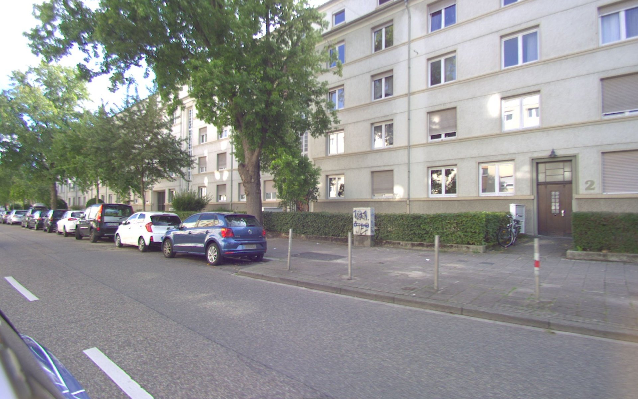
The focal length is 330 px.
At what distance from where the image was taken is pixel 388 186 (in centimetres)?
2031

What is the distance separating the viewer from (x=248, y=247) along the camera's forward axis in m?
8.98

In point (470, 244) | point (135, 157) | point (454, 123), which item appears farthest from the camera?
point (135, 157)

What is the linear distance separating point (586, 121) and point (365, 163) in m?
11.0

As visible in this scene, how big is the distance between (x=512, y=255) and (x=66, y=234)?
857 inches

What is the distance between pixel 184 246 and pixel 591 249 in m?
11.1

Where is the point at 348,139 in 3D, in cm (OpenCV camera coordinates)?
(227, -381, 2217)

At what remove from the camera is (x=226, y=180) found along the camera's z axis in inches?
1239

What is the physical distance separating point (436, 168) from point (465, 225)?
8.80 metres

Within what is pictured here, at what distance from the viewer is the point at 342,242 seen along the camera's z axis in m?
13.1

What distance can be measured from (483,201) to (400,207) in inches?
178

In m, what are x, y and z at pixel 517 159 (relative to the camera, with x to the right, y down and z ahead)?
(9.61, -1.76, 15.63)

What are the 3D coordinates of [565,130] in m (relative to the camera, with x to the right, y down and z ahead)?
(10.94, -2.88, 14.41)

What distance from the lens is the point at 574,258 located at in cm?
837

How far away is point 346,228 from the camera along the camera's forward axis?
13.2 m

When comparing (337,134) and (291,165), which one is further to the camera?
(337,134)

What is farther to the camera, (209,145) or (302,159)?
(209,145)

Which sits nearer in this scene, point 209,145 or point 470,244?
point 470,244

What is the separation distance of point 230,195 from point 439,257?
968 inches

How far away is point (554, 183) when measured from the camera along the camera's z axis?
49.0 feet

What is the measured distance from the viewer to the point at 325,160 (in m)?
23.5

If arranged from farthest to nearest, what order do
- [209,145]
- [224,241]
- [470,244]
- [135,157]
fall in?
1. [209,145]
2. [135,157]
3. [470,244]
4. [224,241]

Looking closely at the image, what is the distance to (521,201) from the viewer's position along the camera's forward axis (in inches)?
608
